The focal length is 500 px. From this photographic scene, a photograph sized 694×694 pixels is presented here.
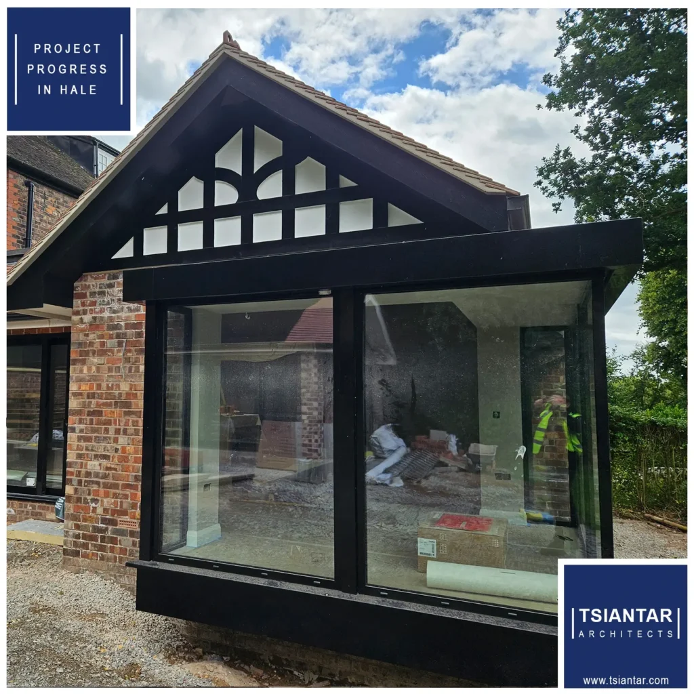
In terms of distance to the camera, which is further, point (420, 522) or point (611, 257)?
point (420, 522)

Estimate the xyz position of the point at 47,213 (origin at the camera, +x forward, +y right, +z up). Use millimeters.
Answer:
(9242, -5548, 2482)

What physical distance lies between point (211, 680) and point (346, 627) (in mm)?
1232

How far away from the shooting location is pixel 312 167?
171 inches

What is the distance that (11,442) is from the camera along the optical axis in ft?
23.5

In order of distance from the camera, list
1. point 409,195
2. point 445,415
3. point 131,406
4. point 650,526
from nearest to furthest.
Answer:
point 445,415
point 409,195
point 131,406
point 650,526

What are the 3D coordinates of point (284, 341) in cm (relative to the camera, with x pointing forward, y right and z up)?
(360, -45, 4)

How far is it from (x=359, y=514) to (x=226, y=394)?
1.34m

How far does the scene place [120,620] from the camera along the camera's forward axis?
4340mm

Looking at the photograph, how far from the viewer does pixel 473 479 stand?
3.23m

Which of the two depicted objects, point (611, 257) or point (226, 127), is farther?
point (226, 127)

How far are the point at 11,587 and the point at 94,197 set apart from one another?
12.7ft

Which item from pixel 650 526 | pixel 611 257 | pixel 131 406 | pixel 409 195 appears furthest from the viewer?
pixel 650 526

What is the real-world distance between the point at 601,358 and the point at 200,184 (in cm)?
383

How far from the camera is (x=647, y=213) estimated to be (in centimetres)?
978

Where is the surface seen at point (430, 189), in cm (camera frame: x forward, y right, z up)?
(373, 63, 118)

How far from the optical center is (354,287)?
3281 mm

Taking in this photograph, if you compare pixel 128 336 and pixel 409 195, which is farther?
pixel 128 336

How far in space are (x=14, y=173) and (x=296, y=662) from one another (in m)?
9.05

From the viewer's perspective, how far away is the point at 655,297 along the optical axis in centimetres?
1444

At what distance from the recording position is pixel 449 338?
3.27m

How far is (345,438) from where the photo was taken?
327 cm

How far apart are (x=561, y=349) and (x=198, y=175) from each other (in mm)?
3590
